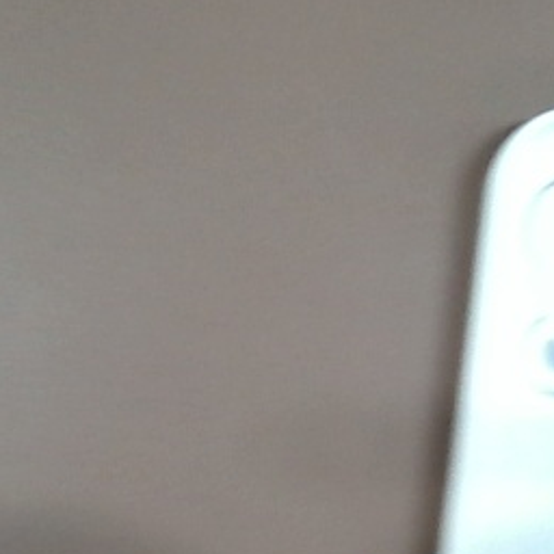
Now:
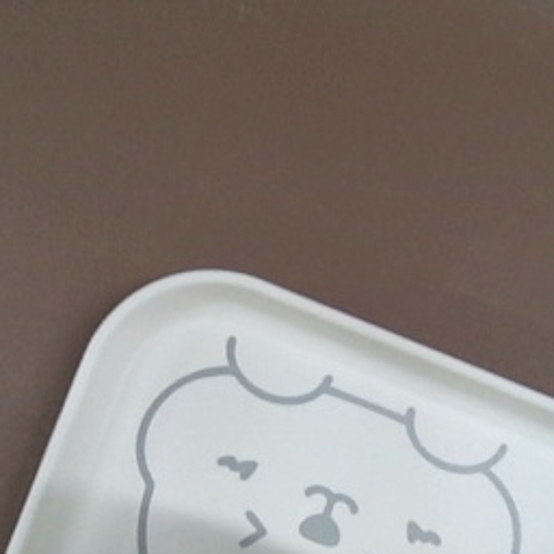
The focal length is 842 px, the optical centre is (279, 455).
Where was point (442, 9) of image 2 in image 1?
out of view
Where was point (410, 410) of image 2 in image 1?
out of view
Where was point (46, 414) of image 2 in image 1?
[457, 236]
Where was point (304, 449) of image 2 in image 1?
out of view
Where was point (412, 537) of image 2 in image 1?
out of view
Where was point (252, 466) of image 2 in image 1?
out of view
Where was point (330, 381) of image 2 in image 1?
out of view
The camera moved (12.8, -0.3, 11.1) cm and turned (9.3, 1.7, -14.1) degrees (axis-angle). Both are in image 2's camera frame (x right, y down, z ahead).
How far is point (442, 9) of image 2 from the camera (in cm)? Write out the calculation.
In image 1: out of view, so can't triangulate
Depth by eye ≈ 22.9 cm
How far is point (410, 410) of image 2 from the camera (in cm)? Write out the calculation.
In image 1: out of view, so can't triangulate
Depth by eye ≈ 21.9 cm
